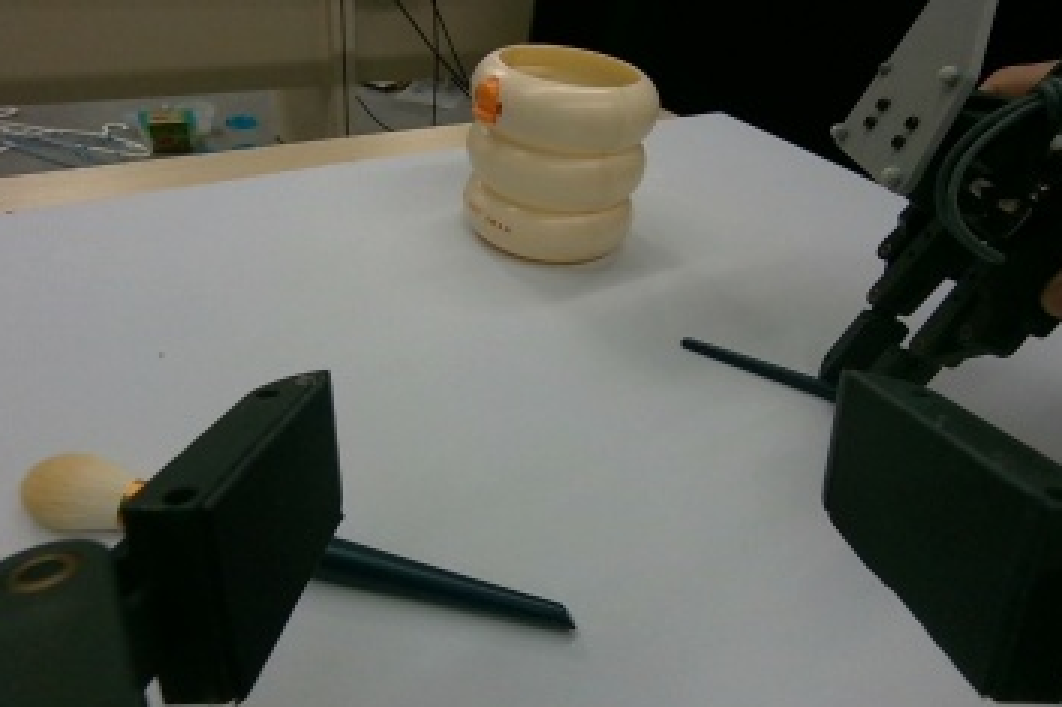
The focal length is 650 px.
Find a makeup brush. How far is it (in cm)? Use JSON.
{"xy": [79, 488], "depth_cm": 20.5}
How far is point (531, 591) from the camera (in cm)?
21.2
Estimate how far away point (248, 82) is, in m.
1.51
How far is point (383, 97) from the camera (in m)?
2.41
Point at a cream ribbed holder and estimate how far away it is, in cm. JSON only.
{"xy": [567, 106], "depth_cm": 31.8}
